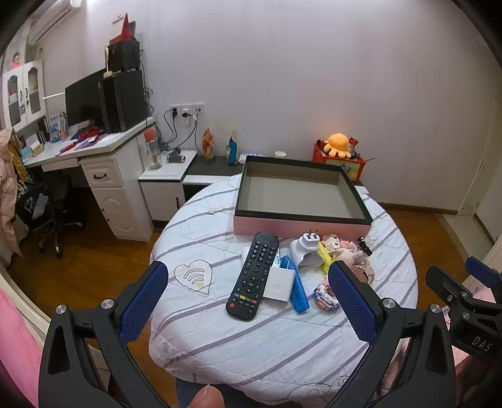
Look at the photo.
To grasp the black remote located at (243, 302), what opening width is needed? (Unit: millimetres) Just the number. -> 40
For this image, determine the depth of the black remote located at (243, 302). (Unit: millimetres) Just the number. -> 252
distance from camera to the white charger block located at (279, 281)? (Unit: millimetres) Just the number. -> 268
